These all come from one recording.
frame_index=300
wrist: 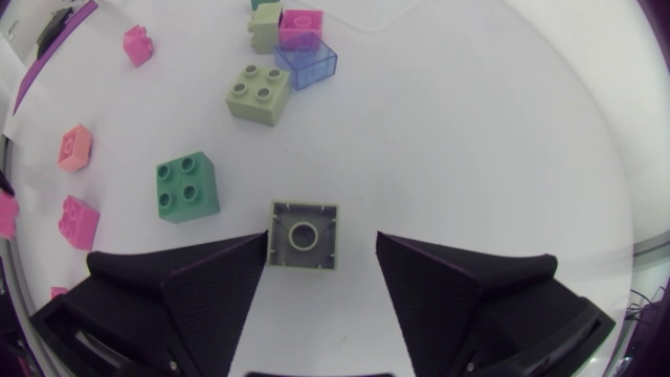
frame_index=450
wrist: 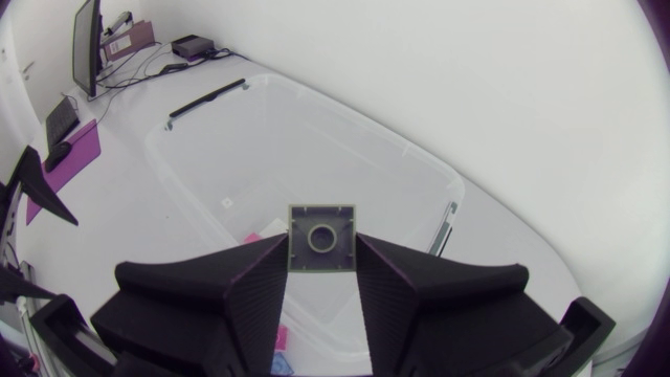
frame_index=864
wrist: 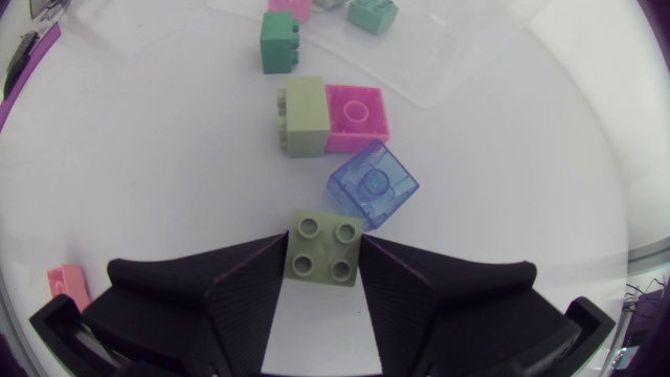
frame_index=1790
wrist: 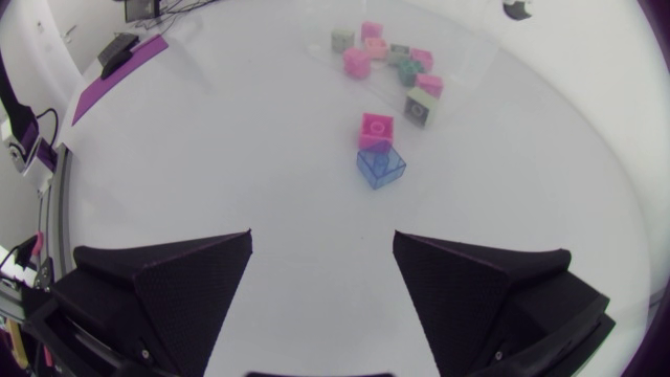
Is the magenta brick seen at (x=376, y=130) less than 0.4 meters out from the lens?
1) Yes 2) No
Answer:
1)
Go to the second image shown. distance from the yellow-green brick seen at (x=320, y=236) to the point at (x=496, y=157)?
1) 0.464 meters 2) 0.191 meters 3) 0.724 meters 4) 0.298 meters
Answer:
1)
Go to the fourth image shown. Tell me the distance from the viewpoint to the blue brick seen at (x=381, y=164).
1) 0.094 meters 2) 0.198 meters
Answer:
2)
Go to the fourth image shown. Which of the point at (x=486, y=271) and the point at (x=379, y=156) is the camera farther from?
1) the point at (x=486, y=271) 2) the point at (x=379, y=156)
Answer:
2)
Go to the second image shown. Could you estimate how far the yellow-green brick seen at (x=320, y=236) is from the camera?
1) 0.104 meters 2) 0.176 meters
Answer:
1)
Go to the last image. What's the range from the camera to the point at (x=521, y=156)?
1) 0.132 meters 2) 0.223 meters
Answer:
2)
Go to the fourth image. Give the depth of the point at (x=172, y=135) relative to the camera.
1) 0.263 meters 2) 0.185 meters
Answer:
1)
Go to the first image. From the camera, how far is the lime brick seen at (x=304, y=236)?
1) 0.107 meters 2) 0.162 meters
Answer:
1)
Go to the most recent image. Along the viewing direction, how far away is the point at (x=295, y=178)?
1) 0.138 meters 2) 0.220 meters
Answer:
2)
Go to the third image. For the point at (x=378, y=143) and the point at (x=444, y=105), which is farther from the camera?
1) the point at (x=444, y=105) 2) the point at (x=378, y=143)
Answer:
1)
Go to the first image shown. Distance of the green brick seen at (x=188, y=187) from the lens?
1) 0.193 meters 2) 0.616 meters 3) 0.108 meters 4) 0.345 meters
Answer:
3)
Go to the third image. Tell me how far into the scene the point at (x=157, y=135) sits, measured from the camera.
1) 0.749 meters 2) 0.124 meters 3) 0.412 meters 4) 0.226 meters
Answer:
2)
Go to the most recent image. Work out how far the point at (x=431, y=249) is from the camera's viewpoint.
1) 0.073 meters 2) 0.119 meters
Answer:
1)
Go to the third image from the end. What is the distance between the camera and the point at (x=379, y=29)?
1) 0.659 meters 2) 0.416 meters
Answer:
2)
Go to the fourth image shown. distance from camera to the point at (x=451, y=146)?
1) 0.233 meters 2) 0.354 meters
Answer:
1)
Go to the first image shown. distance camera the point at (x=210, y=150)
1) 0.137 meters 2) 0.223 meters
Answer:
1)
